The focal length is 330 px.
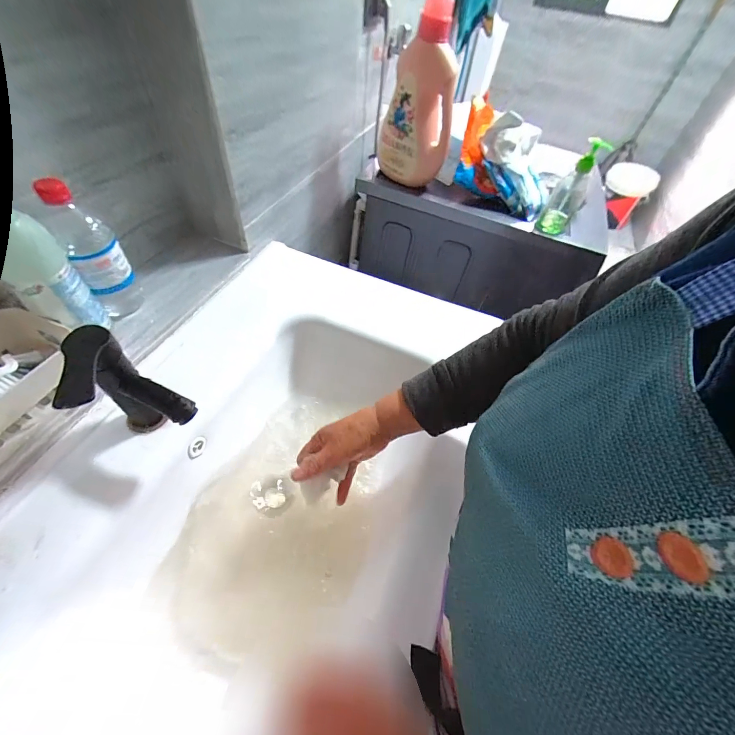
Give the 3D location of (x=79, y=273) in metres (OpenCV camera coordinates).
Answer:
(-0.356, -0.117, 0.414)

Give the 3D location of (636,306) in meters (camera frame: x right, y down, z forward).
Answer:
(0.146, -0.033, 0.181)

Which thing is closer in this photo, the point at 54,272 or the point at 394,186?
the point at 54,272

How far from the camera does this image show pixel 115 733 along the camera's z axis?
0.977 ft

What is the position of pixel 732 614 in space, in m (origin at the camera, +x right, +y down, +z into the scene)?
(0.115, 0.078, 0.105)

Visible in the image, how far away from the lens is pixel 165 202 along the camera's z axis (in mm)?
547

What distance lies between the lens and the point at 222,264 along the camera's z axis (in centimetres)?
58.3

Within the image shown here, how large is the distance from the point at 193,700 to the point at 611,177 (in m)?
2.727

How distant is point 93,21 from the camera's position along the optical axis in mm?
403

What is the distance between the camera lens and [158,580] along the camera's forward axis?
0.400 m

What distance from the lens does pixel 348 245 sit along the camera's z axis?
931mm

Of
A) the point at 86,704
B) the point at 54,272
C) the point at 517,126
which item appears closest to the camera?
the point at 86,704

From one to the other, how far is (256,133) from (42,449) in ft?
1.684

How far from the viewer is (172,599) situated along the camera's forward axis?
1.303ft

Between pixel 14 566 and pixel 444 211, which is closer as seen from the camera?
pixel 14 566

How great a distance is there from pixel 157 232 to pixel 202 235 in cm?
7.4

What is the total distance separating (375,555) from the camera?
1.301 ft

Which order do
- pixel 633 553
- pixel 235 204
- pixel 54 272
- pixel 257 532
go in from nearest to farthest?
1. pixel 633 553
2. pixel 54 272
3. pixel 257 532
4. pixel 235 204

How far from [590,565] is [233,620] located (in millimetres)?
432

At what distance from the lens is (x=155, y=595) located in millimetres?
391

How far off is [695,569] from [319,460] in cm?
31.9

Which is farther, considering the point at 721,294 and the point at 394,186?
the point at 394,186

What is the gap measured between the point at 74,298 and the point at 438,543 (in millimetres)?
507
